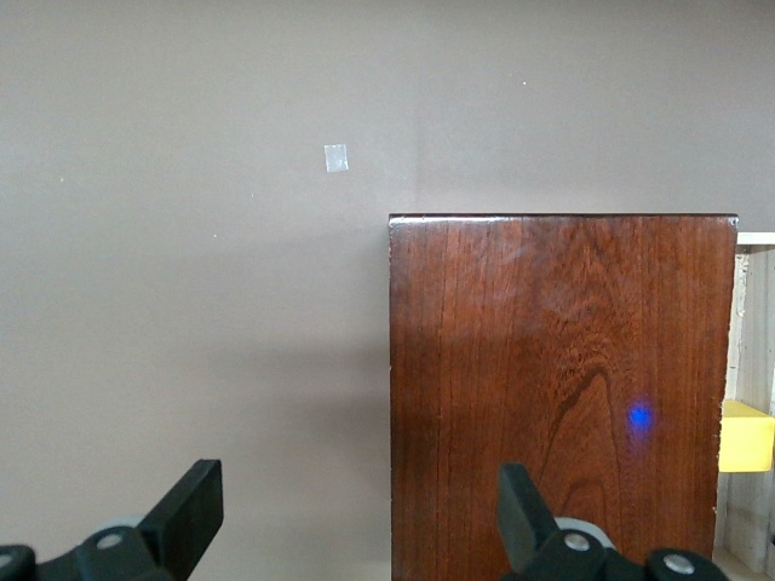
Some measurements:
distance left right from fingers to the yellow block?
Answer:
Something like 12.4 in right.
